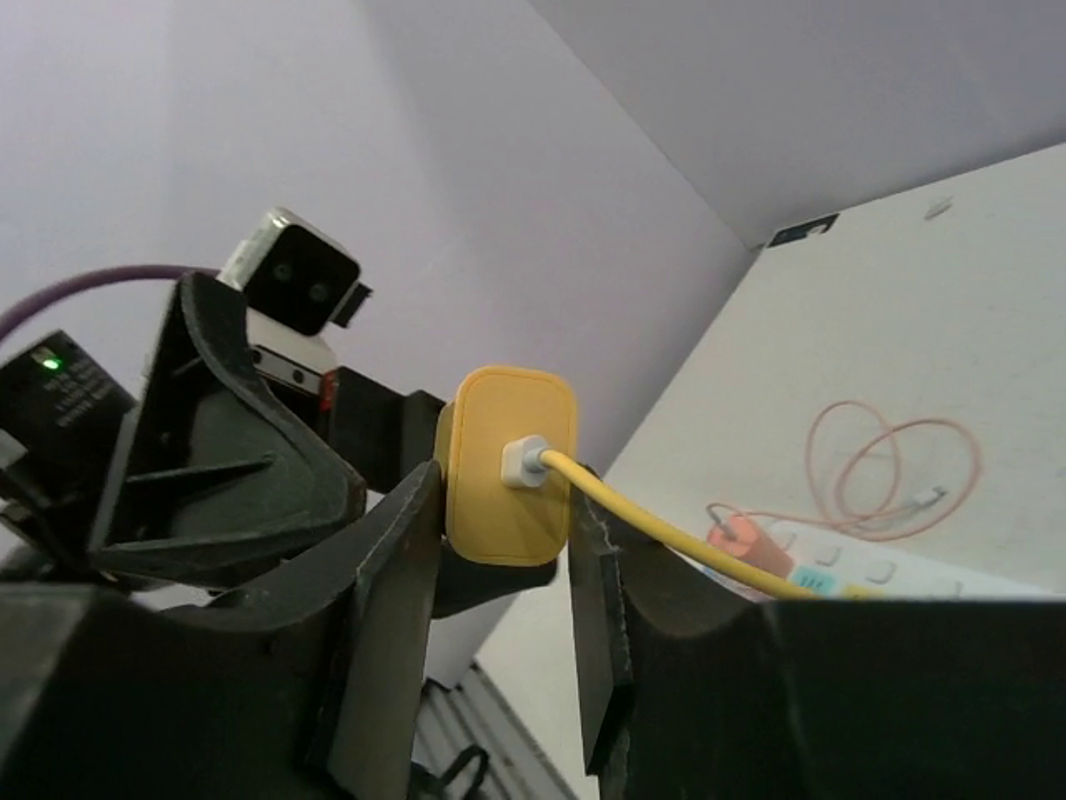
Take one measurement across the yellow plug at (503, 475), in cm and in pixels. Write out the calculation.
Physical span ≈ 4.3 cm
Endpoints: (495, 564), (513, 366)
Span in the image = √((513 - 495)² + (564 - 366)²) = 199 px
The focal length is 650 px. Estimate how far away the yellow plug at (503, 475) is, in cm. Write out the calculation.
Distance from the camera = focal length · physical span / span in the image = 650 · 4.3 / 199 = 14.0 cm
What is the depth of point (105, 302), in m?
0.661
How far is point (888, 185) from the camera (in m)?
0.735
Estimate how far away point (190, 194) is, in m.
0.692
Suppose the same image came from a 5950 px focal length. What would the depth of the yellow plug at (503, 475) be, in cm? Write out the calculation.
Distance from the camera = focal length · physical span / span in the image = 5950 · 4.3 / 199 = 128.6 cm
